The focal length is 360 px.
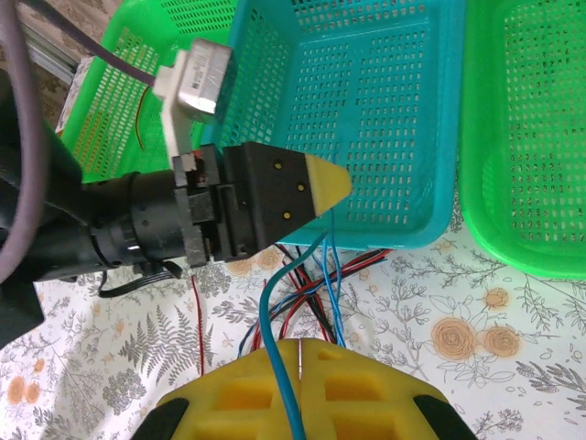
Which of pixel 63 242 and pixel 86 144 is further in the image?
pixel 86 144

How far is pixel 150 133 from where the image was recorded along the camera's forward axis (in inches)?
23.37

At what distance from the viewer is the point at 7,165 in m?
0.145

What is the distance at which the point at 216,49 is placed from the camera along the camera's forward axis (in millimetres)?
209

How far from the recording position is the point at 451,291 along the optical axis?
35.5cm

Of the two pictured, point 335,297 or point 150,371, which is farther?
point 150,371

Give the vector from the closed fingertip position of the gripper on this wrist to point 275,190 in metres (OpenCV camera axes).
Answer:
(-0.012, -0.051, 0.100)

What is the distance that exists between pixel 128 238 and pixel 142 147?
1.458 ft

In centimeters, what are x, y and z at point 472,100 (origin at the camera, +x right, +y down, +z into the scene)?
(15.0, -10.1, 30.2)

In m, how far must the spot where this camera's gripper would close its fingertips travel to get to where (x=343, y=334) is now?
0.306

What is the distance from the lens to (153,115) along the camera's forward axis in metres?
0.604

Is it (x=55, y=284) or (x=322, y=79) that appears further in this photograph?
(x=55, y=284)

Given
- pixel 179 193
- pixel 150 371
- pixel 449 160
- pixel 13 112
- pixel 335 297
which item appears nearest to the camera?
pixel 13 112

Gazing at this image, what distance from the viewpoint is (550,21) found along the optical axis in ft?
1.272

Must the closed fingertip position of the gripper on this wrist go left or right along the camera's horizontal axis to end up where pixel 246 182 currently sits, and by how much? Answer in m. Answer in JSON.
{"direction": "left", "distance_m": 0.028}

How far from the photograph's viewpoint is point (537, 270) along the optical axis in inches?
9.82

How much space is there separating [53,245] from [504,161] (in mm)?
395

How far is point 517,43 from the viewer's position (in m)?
0.395

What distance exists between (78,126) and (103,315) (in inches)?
11.22

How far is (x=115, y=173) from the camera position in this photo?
0.585 metres

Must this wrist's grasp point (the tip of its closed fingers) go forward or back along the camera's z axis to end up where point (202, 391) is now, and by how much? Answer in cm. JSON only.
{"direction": "back", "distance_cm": 2.7}

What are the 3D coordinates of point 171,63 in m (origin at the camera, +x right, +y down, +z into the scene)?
(-0.219, -0.275, 0.627)

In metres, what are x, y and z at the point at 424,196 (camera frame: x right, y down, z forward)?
(0.133, -0.024, 0.369)

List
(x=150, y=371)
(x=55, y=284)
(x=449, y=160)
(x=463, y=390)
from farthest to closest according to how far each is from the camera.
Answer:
1. (x=55, y=284)
2. (x=150, y=371)
3. (x=463, y=390)
4. (x=449, y=160)

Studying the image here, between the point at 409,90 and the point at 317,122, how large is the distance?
12.0 centimetres

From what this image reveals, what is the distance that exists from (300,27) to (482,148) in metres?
0.331

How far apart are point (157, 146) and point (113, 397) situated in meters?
0.373
